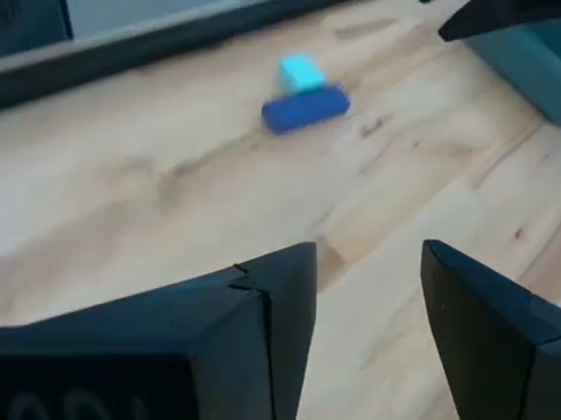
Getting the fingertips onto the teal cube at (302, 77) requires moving 3cm to the left, 2cm up and 28cm forward.
